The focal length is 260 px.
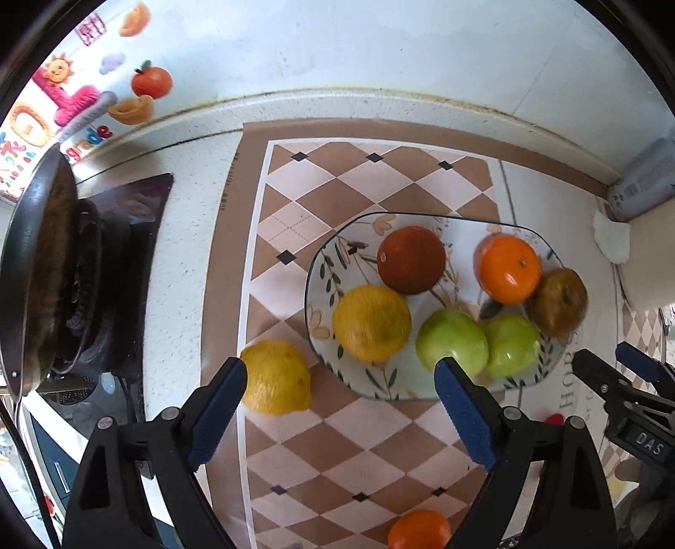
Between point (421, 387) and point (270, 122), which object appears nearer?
point (421, 387)

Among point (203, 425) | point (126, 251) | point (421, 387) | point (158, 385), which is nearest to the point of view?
point (203, 425)

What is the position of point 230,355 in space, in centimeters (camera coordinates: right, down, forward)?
(-10.5, 6.7, 23.0)

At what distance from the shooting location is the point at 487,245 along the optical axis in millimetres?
208

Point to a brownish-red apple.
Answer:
[558, 300]

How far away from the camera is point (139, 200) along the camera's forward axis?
0.265m

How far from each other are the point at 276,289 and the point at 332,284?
5.6cm

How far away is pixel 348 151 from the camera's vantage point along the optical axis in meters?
0.265

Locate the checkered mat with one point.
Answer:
(320, 186)

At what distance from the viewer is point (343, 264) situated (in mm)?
226

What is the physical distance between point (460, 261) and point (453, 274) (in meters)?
0.016

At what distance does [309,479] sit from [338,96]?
40.8cm

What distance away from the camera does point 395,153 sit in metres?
0.263

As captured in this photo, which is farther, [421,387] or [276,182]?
[276,182]

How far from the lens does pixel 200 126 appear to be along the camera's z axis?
26.1cm

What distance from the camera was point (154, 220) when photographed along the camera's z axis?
25.8 centimetres

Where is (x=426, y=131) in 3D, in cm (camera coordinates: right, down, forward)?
(10.8, -19.1, 26.7)

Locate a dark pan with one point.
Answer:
(38, 270)

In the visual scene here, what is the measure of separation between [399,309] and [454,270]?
93 mm

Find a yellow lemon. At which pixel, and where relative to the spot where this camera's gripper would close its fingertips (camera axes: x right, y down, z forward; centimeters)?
(371,323), offset (2.1, -1.0, 4.0)

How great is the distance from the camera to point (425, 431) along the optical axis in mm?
212
